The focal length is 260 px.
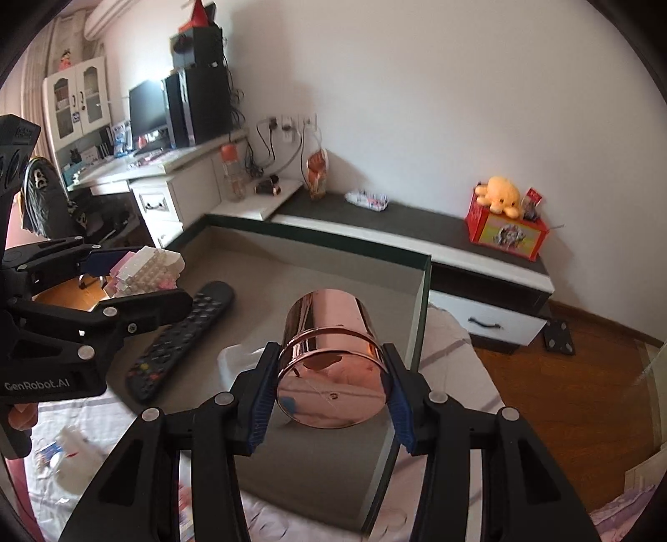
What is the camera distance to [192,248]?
291 mm

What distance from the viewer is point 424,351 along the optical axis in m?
0.219

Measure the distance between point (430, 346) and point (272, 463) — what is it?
0.169 m

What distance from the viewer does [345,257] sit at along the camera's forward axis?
0.269 meters

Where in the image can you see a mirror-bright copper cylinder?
[331, 359]

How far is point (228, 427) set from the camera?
0.067 meters

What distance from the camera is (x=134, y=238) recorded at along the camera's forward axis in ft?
5.539

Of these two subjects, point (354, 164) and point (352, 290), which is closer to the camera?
point (352, 290)

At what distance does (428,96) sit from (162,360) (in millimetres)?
1130

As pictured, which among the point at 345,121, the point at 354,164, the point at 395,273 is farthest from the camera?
the point at 354,164

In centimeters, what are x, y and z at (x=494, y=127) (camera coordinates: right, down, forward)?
(66.9, -63.8, 72.9)

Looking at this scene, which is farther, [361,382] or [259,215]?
[259,215]

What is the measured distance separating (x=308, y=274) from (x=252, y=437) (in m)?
0.234

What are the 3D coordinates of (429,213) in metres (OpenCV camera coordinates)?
(0.447, -0.319, 1.054)

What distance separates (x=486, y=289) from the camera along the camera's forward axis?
33.99 inches

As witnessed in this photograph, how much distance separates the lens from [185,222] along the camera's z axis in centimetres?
91.0

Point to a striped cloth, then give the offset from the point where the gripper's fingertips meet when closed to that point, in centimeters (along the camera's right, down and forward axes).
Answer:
(450, 355), offset (11.2, 2.8, 8.5)

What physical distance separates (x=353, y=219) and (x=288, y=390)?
0.956 meters

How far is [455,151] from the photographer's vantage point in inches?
34.26
